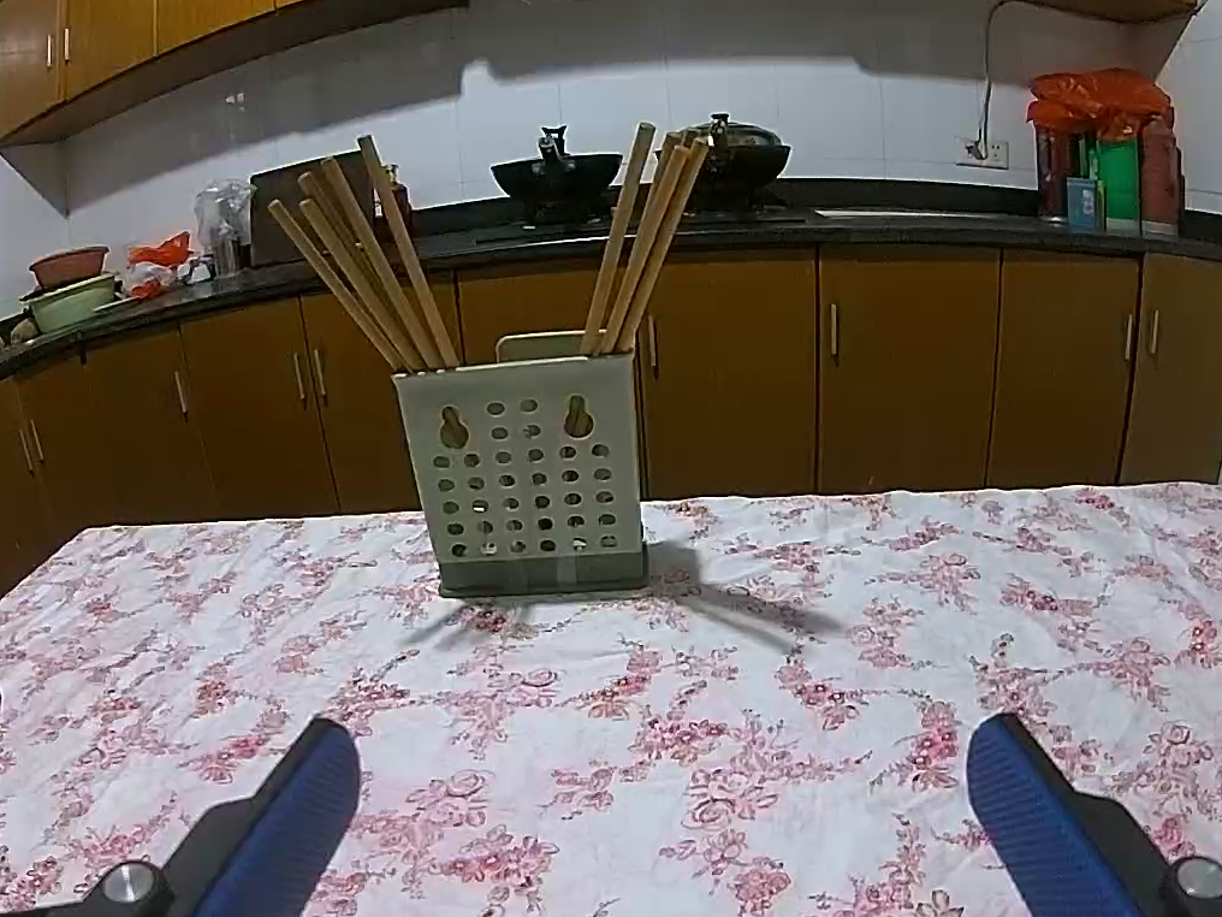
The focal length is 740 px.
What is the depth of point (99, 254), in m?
1.80
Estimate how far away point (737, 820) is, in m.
0.28
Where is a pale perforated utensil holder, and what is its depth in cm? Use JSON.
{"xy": [520, 445], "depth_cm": 40.5}
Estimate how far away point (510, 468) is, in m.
0.41
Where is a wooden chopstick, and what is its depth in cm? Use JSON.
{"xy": [445, 347], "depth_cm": 37.6}
